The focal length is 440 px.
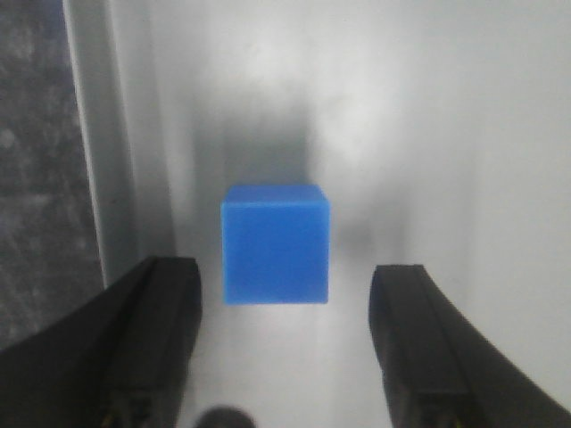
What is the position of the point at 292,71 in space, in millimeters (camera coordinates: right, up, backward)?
(6, 45, -161)

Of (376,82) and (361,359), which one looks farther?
(361,359)

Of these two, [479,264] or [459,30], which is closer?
[459,30]

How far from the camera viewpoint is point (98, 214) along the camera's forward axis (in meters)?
0.161

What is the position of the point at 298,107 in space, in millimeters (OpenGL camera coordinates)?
(9, 32, -163)

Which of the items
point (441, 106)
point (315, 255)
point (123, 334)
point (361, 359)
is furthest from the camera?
point (361, 359)

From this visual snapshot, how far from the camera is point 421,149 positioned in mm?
167

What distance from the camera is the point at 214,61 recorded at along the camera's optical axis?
160 millimetres

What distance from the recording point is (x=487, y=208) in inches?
6.96

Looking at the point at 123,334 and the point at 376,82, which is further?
the point at 376,82

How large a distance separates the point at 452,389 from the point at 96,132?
139 mm

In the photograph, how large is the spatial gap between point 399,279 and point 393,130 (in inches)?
2.88

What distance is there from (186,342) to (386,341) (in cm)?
4.6

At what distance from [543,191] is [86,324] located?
6.87 inches

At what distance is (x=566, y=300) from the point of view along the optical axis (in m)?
0.195

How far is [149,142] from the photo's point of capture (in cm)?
16.7

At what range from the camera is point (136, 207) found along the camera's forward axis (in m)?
0.173

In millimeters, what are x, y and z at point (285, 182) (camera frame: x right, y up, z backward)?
(4, 4, -171)

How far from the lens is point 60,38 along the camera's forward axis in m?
0.164

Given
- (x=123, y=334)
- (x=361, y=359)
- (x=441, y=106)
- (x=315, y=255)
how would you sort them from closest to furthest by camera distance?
(x=123, y=334), (x=315, y=255), (x=441, y=106), (x=361, y=359)

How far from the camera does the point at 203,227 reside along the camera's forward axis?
0.570 feet

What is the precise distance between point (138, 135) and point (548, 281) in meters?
0.180

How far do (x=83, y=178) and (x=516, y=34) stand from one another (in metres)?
0.171
